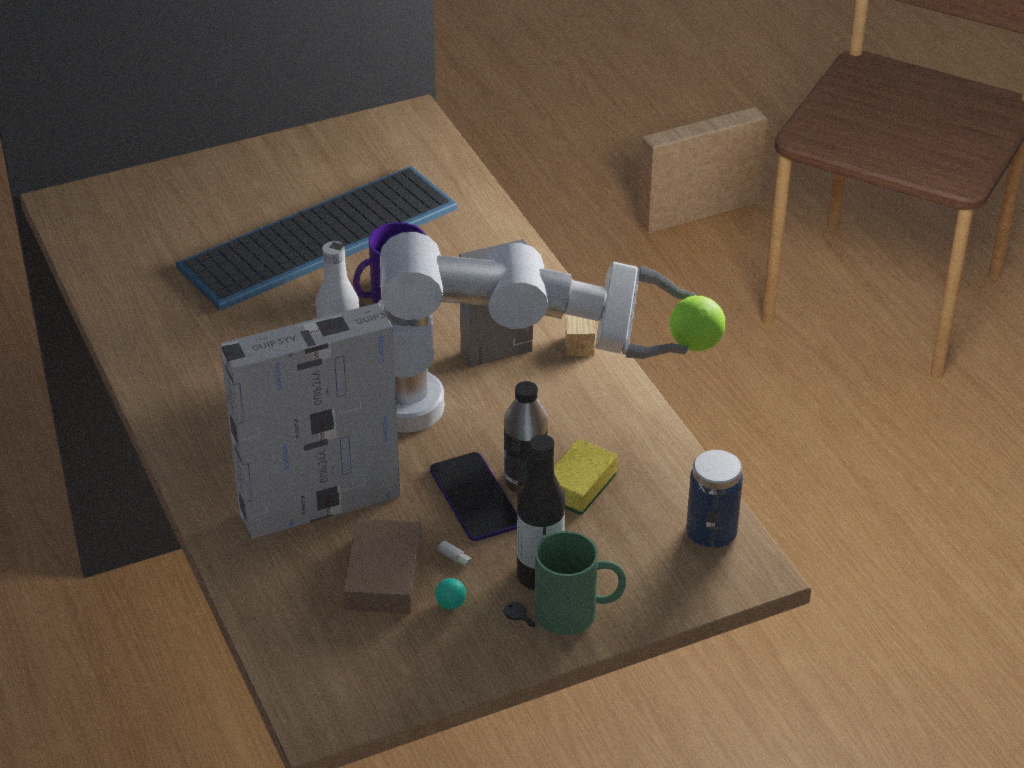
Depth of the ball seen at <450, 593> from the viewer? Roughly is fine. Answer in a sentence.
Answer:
The ball seen at <450, 593> sits about 2.6 m away.
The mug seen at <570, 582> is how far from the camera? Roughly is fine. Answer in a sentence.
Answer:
The camera is 2.6 m from the mug seen at <570, 582>.
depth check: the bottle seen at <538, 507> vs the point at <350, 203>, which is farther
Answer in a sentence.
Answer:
My answer is the point at <350, 203>.
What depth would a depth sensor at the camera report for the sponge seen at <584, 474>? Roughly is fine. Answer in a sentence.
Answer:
The camera is 2.8 m from the sponge seen at <584, 474>.
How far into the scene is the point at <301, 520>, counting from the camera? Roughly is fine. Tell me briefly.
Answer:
Looks like 2.8 m.
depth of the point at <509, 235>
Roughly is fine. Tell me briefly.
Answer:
Maybe 3.3 m.
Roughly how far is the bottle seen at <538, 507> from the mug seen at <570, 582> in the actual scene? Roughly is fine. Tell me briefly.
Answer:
0.1 m
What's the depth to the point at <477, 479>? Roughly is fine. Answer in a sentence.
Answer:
It's roughly 2.8 m from the lens.
